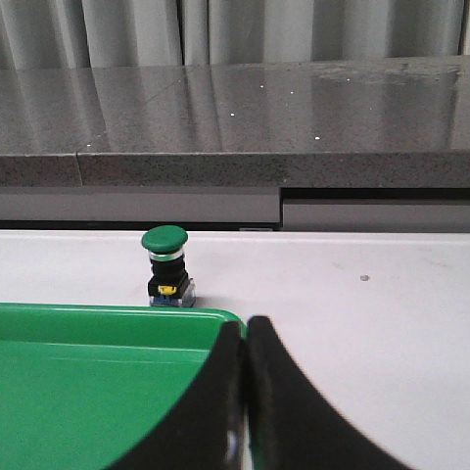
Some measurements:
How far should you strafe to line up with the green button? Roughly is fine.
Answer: 68 mm left, approximately.
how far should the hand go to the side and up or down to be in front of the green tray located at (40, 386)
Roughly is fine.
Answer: 151 mm left and 166 mm down, then it's aligned.
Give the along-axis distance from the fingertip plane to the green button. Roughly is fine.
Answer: 266 mm more.
